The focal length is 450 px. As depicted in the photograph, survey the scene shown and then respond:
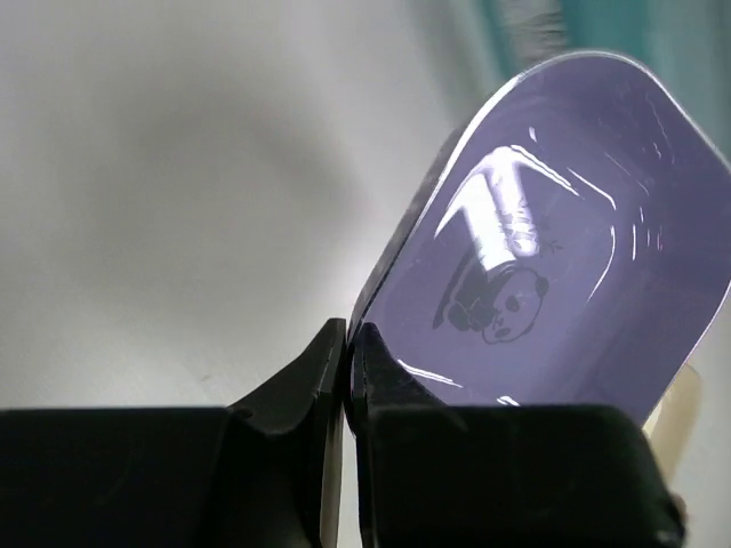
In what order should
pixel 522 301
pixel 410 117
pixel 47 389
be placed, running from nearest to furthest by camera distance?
pixel 522 301, pixel 47 389, pixel 410 117

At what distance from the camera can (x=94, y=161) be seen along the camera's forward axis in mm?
211

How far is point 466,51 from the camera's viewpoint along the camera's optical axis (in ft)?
1.03

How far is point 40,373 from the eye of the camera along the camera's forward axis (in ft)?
0.69

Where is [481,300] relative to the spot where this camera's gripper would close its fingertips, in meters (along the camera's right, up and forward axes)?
(0.053, 0.008, 0.036)

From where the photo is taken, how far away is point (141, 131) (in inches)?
8.62

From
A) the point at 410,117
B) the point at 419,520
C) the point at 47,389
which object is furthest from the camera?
the point at 410,117

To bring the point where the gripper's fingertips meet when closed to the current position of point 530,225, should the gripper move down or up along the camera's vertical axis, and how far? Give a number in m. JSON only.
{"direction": "up", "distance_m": 0.039}

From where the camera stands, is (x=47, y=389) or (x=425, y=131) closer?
(x=47, y=389)

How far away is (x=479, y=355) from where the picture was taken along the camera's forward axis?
7.48 inches

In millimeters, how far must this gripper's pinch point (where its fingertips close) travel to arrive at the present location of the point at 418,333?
38

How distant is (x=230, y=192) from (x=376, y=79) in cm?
11.8

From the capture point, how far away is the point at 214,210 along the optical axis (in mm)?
242

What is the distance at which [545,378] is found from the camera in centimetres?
20.0

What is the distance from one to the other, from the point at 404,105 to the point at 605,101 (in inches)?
5.77

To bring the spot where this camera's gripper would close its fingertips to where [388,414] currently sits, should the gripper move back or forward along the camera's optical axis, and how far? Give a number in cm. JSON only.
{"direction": "back", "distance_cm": 11.6}

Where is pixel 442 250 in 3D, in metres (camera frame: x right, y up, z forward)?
(0.029, 0.012, 0.176)

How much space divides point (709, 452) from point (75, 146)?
82.6cm

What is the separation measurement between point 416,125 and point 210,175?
14.1cm

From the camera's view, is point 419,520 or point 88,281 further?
point 88,281

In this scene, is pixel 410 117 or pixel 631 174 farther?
pixel 410 117

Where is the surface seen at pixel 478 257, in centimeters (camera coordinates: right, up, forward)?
(4.4, 0.9, 18.0)

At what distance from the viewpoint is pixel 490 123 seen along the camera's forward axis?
17.0 centimetres

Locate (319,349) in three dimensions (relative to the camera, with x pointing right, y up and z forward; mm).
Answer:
(-12, -17, 112)

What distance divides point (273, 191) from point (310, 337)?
9.2cm

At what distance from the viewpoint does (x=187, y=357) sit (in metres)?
0.24

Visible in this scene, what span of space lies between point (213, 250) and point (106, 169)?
63 millimetres
